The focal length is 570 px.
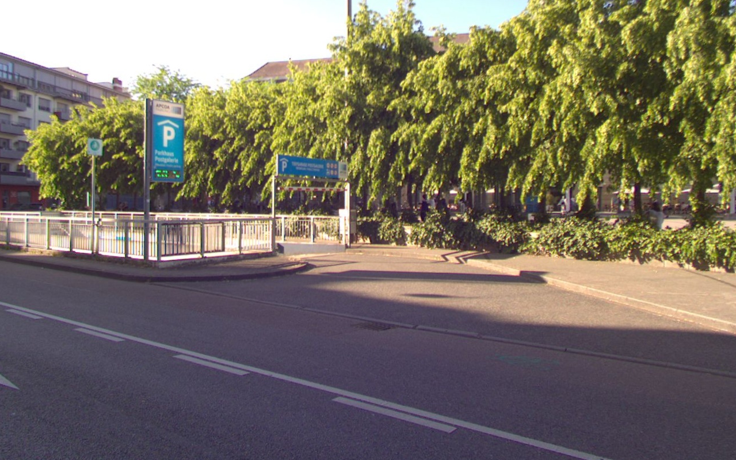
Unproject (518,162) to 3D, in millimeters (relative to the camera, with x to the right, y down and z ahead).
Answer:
(4024, -1814, 16170)

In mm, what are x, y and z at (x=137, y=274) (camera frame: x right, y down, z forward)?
(-5047, 977, 12163)

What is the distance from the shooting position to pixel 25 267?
1448 cm

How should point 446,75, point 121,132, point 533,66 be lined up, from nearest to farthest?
point 533,66
point 446,75
point 121,132

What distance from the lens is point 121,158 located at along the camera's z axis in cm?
3092

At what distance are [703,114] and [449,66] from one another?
22.9 ft

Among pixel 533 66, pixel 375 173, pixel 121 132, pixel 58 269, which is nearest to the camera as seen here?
pixel 58 269

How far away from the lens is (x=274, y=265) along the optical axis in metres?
13.9

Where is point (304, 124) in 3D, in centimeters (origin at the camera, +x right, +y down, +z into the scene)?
(-248, -394, 2184)

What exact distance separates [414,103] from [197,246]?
870 cm

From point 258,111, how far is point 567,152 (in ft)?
49.3

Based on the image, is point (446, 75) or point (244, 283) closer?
point (244, 283)

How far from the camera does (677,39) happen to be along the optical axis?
1201 centimetres

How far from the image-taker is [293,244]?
20816 mm

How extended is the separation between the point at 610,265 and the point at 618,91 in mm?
3858

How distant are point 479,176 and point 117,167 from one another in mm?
22916

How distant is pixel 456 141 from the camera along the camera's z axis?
56.5 feet

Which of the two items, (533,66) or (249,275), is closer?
(249,275)

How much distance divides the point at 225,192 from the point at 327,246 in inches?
424

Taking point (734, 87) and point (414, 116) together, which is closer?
point (734, 87)

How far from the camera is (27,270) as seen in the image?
1377 cm

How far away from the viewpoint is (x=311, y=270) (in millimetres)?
13757

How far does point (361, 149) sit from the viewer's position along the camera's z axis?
2002 cm
